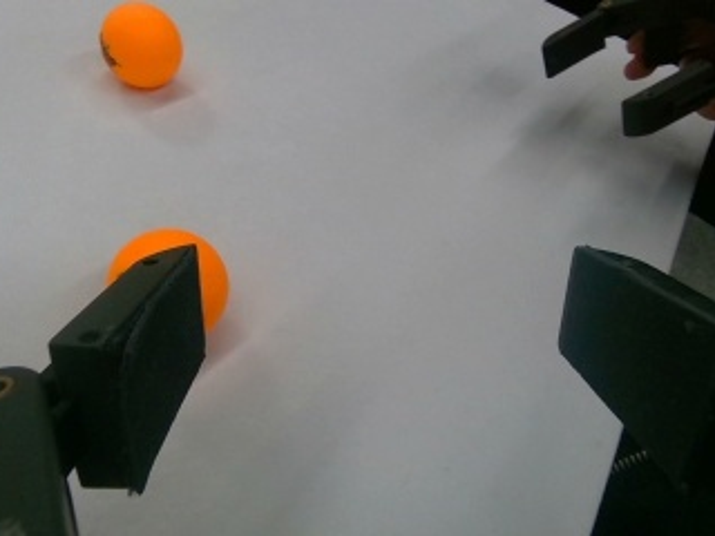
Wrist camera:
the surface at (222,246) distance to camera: 0.205 meters.
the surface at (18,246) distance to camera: 0.179 meters.
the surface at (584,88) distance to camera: 0.383 meters.
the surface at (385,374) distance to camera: 0.188 meters.
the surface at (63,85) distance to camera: 0.240 meters.
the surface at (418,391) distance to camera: 0.188 meters.
